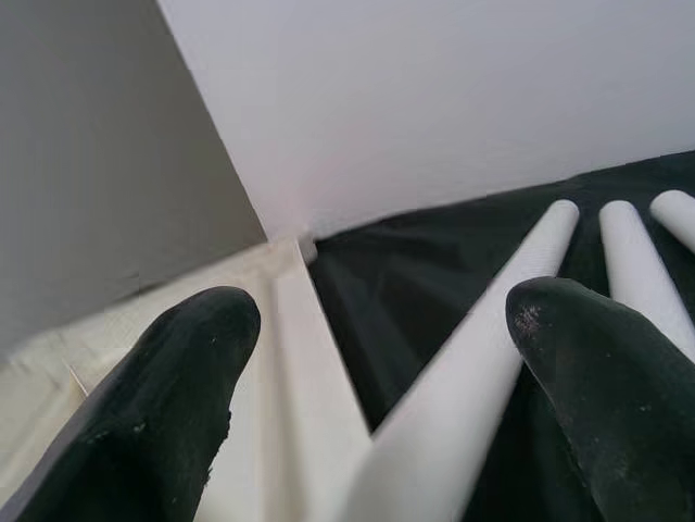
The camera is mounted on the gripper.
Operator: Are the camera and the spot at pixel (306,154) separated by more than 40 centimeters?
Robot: yes
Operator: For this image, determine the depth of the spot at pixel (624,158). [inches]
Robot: The camera is 15.5 inches from the spot at pixel (624,158).
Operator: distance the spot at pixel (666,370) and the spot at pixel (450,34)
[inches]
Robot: approx 16.0 inches
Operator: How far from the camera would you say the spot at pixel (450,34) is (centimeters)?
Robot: Roughly 40.2 centimeters.
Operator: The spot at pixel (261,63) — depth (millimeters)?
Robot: 458 millimeters from the camera.
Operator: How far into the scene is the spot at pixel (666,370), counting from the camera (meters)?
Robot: Somewhere near 0.064 meters.
